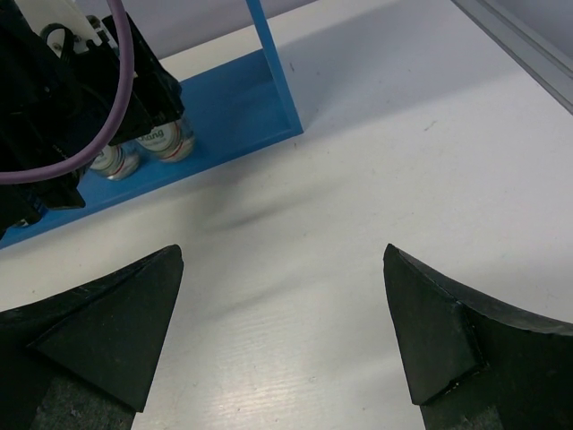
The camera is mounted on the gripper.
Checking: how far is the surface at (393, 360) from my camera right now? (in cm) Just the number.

26.4

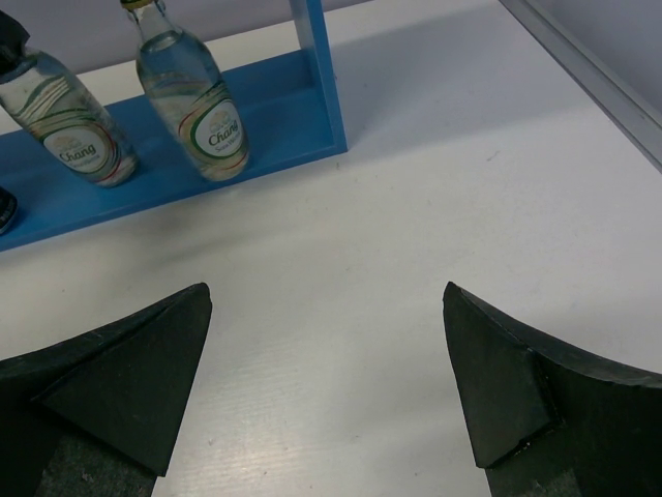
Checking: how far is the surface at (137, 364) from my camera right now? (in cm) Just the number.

9.7

